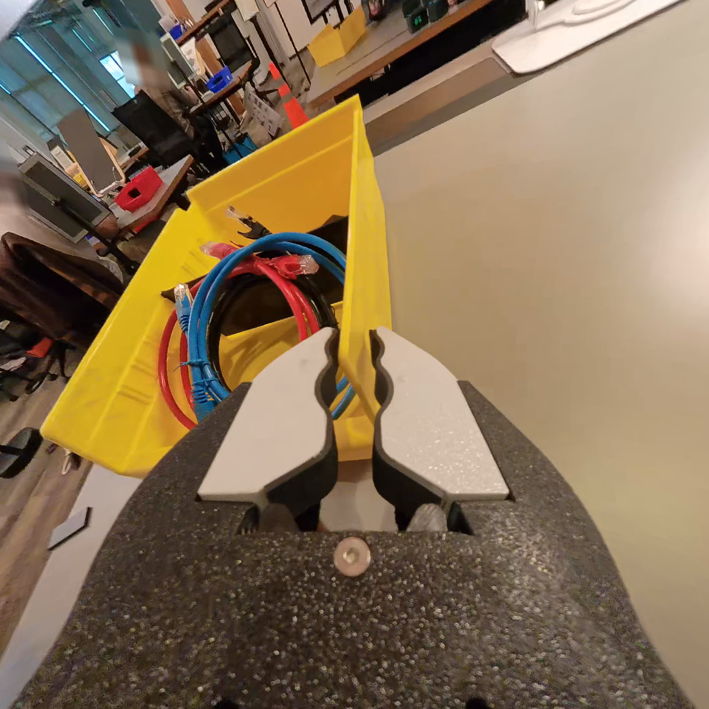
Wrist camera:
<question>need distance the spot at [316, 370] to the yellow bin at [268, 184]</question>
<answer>Around 28.8 centimetres</answer>
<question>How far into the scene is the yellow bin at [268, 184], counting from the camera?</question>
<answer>Around 30.8 centimetres</answer>
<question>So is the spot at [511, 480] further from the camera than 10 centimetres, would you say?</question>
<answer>Nope</answer>
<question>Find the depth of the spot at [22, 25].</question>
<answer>Around 466.3 centimetres</answer>
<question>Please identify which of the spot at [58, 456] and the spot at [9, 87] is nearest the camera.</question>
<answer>The spot at [58, 456]</answer>
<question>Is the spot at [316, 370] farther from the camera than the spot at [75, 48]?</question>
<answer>Nope</answer>
